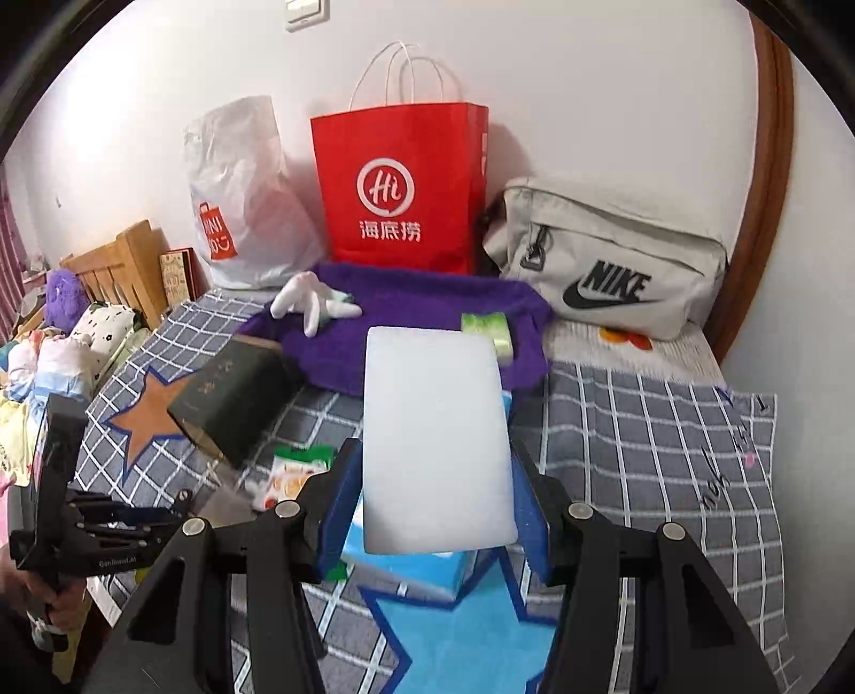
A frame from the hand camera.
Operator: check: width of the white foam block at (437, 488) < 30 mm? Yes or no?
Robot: no
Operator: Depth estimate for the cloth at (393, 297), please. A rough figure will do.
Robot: ~459 mm
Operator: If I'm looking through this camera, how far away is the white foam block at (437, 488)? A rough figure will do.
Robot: ~97 mm
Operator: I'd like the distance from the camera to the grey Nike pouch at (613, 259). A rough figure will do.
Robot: ~355 mm
